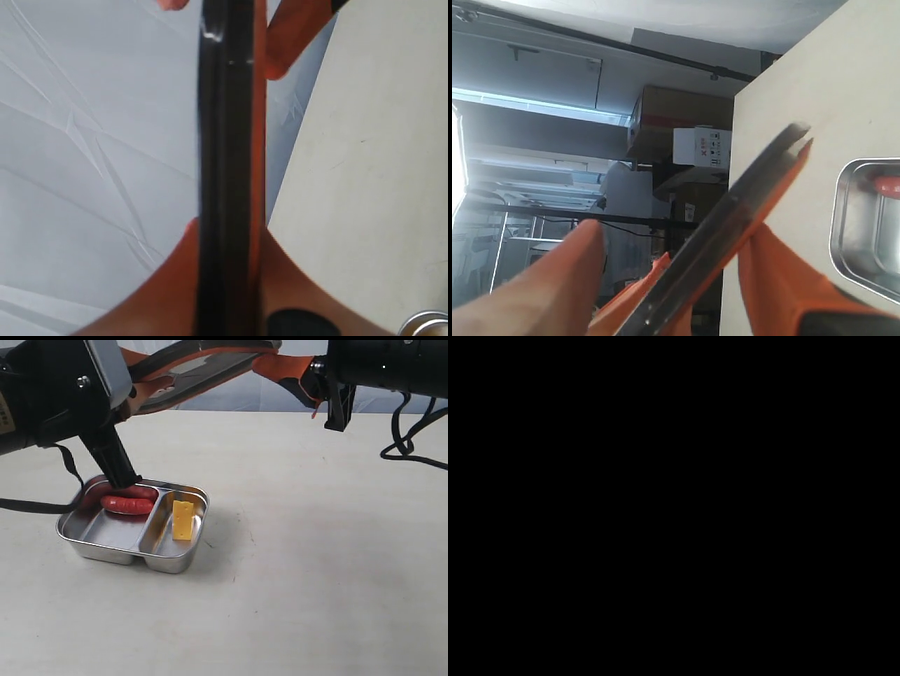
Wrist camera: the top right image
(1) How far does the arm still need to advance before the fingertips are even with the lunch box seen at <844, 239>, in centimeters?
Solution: 28.5 cm or so.
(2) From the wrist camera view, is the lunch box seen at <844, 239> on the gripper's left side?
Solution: nope
